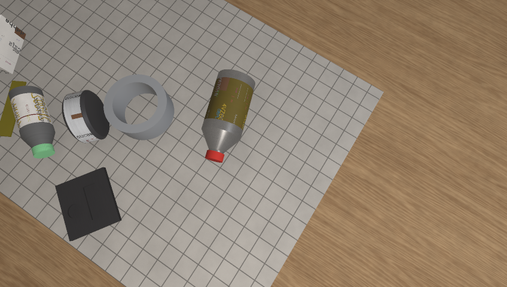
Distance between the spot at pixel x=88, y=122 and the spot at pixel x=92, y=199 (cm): 13
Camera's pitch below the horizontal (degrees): 77
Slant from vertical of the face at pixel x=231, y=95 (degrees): 83
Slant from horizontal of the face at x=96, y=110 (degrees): 90
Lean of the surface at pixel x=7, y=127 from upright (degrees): 90
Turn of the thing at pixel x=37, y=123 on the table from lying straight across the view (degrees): 65
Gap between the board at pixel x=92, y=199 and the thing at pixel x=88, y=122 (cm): 5
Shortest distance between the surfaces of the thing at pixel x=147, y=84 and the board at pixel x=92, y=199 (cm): 7
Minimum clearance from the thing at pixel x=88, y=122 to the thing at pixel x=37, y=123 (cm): 5
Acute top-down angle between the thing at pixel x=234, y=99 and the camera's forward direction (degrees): 11
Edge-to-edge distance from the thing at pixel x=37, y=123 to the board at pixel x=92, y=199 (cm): 5
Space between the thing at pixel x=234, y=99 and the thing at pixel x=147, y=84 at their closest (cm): 7
